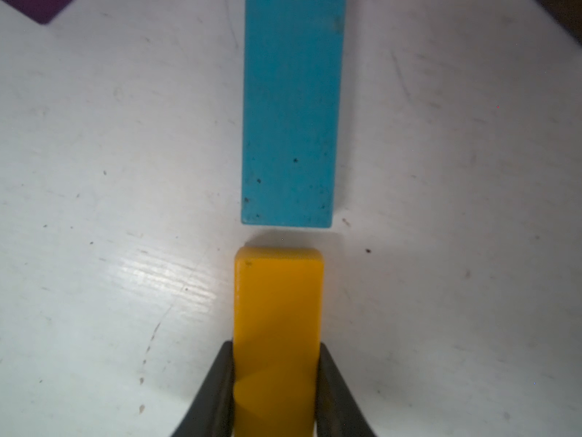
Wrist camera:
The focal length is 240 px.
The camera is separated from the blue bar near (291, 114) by 7.5 centimeters.
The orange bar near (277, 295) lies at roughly 7.7 centimeters from the camera.
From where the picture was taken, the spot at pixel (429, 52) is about 8.8 centimeters away.
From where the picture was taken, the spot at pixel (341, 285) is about 9.7 centimeters away.
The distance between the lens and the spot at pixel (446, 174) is 9.4 centimeters.
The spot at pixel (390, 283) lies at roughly 9.8 centimeters from the camera.
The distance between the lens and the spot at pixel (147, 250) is 8.9 centimeters.
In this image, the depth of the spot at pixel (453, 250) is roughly 9.8 centimeters.
